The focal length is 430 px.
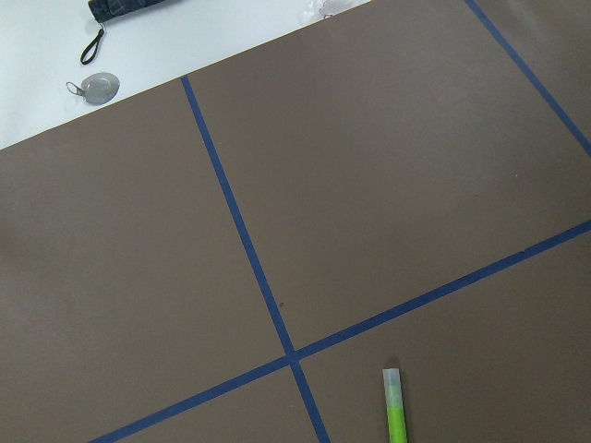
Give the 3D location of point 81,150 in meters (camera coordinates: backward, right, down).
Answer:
(-0.561, -0.280, -0.095)

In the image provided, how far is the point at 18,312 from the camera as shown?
1.605 feet

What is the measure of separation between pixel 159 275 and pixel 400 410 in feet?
0.96

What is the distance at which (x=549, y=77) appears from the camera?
0.53m

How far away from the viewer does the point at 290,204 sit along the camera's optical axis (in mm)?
504

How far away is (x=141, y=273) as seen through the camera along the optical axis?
491 mm

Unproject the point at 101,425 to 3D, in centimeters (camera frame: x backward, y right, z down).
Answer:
(-43.6, -19.9, 20.6)

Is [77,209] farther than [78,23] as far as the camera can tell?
No

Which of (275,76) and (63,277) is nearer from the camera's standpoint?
(63,277)

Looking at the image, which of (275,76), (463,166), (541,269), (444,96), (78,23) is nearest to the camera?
(541,269)

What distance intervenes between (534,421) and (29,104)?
848 mm

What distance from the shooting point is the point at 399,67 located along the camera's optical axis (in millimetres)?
558

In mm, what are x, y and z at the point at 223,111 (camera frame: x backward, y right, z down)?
(-561, -95, -147)

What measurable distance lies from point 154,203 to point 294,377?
26.3cm

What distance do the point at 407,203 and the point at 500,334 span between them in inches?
6.56

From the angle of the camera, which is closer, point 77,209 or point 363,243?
point 363,243

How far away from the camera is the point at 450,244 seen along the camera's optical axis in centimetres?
46.8

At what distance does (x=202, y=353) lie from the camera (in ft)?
1.48

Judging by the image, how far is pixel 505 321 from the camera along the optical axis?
0.43 meters

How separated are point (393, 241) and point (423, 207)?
0.05 metres

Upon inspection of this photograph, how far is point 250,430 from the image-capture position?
1.381 feet

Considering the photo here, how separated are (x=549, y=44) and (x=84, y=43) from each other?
0.74 meters

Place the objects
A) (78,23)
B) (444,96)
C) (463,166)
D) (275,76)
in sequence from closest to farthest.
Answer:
(463,166)
(444,96)
(275,76)
(78,23)
